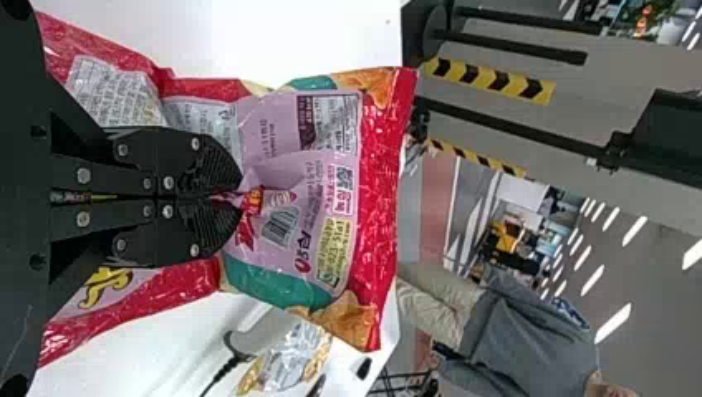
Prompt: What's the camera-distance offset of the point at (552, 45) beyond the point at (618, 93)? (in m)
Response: approx. 0.47 metres

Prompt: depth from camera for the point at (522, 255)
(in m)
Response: approx. 10.58 metres

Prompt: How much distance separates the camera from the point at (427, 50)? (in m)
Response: approx. 2.27 metres

